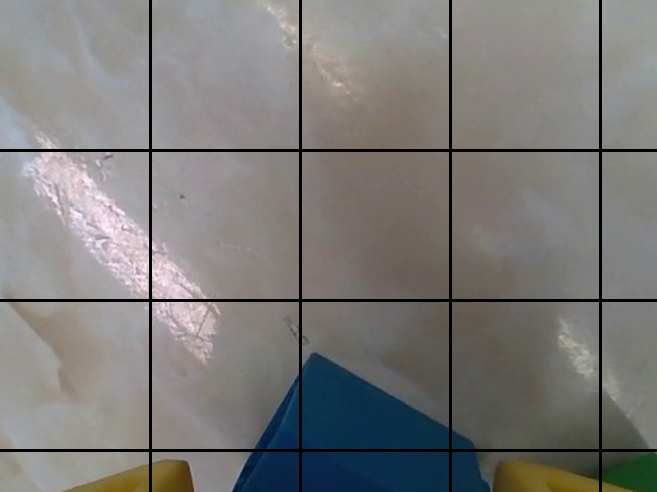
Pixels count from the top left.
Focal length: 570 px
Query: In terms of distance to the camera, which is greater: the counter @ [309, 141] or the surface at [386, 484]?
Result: counter @ [309, 141]
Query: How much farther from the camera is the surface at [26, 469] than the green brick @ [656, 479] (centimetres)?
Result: 2.7
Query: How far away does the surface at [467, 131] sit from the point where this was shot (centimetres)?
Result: 10.3
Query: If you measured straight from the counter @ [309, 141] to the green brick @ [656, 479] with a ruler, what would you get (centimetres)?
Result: 8.9
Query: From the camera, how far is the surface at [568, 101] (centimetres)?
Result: 10.0
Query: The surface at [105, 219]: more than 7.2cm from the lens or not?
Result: Yes
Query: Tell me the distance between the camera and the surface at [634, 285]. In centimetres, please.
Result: 10.4
